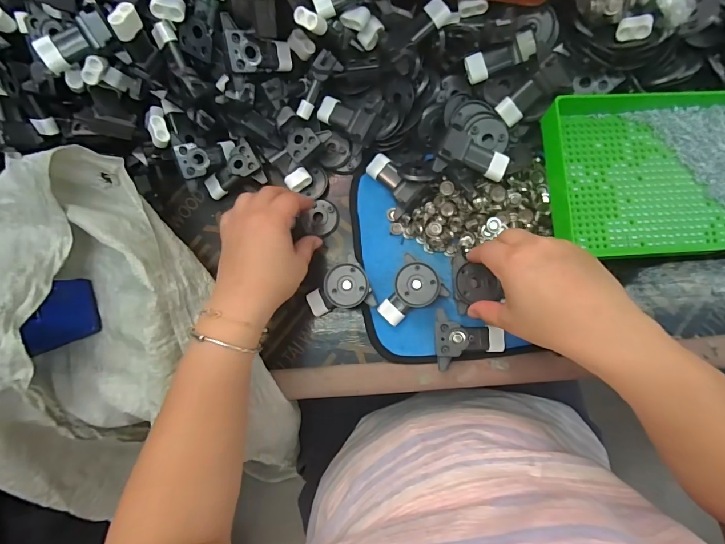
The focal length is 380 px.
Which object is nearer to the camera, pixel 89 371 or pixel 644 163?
pixel 644 163

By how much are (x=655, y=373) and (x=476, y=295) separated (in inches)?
5.71

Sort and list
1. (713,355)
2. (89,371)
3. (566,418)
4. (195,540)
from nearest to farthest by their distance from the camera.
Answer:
(195,540)
(713,355)
(89,371)
(566,418)

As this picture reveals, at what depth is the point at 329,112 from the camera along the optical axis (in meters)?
0.388

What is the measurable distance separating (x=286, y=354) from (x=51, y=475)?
318 millimetres

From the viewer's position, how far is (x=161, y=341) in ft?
1.173

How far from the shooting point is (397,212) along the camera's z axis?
390mm

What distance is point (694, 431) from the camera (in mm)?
234

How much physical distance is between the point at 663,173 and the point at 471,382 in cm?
27.1

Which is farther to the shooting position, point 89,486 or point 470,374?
point 89,486

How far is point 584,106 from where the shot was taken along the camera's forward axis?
1.155 ft

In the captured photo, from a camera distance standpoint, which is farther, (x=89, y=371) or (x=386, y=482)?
(x=89, y=371)

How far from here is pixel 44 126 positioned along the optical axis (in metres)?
0.393

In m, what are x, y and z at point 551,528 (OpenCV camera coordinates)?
(0.125, 0.170, 0.247)

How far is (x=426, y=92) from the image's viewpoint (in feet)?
1.233

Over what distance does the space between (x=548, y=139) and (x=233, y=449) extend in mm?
391

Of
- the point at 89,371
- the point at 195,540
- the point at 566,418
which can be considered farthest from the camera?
the point at 566,418

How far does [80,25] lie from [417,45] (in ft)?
0.951

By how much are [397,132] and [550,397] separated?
0.386 m

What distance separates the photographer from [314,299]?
15.17 inches

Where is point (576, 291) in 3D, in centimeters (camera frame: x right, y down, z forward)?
(14.5, 1.3, 25.2)

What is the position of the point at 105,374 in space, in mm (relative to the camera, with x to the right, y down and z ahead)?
(-263, 105, 394)

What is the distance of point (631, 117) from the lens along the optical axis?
0.358m
